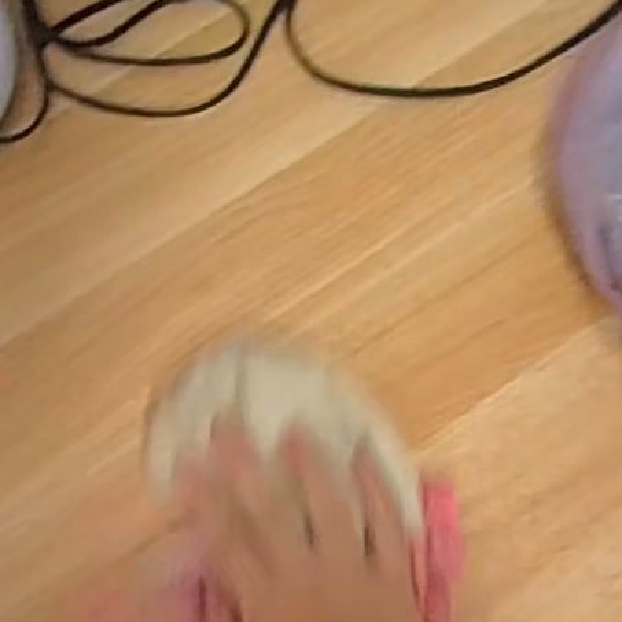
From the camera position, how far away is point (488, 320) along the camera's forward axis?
0.488 meters

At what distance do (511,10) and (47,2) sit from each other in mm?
246

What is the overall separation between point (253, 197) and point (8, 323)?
13.7 cm

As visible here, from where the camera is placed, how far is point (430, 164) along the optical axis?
502mm

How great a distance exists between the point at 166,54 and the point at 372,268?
0.512ft

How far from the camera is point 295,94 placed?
504 mm

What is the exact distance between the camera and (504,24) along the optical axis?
0.517 m

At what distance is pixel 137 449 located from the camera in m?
0.469

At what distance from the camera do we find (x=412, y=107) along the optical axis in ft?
1.666

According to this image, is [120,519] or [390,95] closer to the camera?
[120,519]

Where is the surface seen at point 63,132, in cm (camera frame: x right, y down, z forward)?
(-12.7, -9.1, 49.3)

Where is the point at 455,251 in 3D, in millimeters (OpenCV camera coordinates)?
(73, -30, 495)

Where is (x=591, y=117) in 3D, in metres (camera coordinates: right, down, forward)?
(0.137, -0.095, 0.477)

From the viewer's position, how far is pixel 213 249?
490 millimetres

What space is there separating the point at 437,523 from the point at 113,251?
0.675ft

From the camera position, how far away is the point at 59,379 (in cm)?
47.8

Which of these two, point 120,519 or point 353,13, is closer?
point 120,519

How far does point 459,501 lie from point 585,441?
7.0 cm

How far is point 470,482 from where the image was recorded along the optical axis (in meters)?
0.471

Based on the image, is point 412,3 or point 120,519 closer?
point 120,519

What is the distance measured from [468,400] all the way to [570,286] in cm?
7.8
